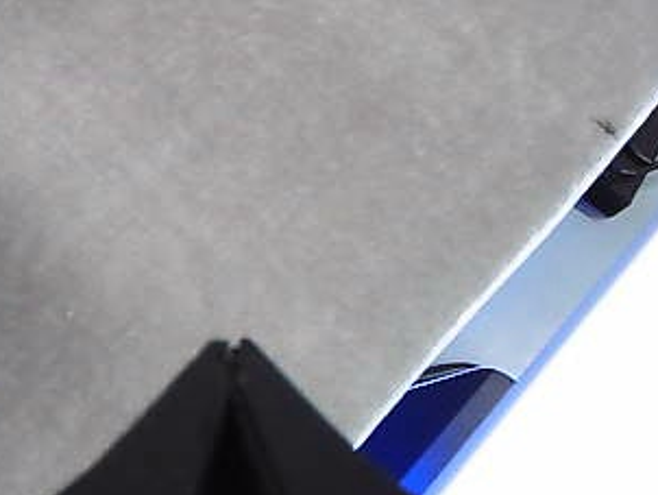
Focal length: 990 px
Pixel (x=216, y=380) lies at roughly 116 millimetres from the camera.
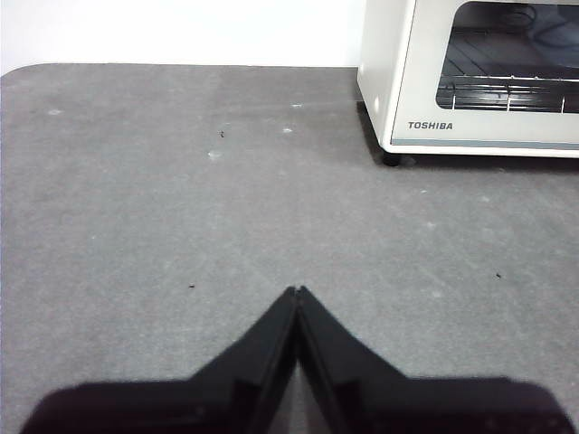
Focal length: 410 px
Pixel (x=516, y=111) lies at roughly 369 millimetres from the camera.
